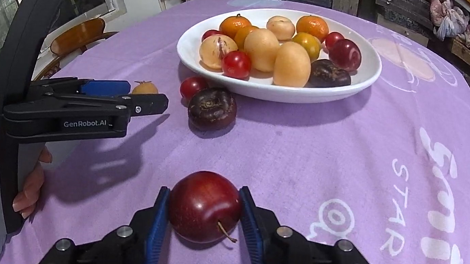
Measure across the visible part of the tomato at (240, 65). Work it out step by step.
Actual size ≈ 2.9 cm
Edge pixels: (222, 62), (251, 67)
Apparent size = √((251 − 222)² + (67 − 62)²) = 29 px
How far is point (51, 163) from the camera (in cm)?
19.0
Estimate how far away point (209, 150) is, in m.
0.17
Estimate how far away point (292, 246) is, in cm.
6.5
